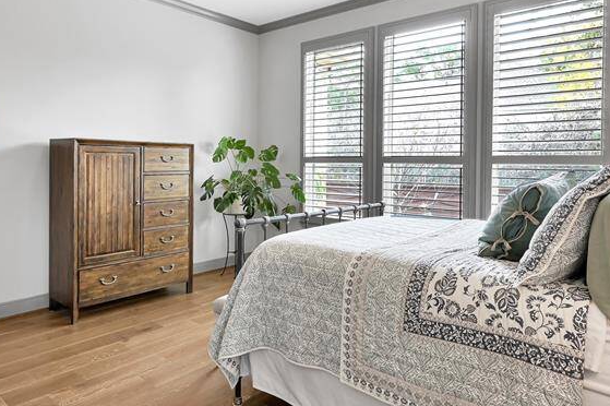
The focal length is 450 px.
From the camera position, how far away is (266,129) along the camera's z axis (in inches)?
208

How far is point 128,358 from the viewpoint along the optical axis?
2.77 m

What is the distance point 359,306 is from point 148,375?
1.43 metres

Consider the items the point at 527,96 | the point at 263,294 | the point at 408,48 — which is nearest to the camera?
the point at 263,294

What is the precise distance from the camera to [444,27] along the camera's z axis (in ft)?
12.6

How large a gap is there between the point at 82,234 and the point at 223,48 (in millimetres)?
2567

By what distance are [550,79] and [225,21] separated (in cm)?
323

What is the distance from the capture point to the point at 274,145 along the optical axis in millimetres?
5180

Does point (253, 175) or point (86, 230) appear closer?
point (86, 230)

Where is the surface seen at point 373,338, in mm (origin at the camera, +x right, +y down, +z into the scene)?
(253, 505, 1776)

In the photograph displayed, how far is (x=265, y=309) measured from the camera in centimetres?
213

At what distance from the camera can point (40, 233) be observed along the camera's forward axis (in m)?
3.54

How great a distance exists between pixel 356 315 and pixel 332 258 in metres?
0.26

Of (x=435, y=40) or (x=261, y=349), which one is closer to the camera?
(x=261, y=349)

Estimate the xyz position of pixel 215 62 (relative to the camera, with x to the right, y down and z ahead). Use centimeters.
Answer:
(-98, -153, 478)

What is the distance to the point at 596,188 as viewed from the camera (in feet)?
4.95

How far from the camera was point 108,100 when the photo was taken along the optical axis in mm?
3874

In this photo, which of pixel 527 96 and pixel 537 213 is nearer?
pixel 537 213

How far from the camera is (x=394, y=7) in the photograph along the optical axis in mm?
4112

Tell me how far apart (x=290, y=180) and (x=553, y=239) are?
3672 millimetres

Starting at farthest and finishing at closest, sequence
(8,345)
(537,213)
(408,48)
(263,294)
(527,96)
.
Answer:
(408,48) → (527,96) → (8,345) → (263,294) → (537,213)

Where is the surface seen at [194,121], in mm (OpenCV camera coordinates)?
(-1168, -864, 4648)

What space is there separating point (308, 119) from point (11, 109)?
2.77 m
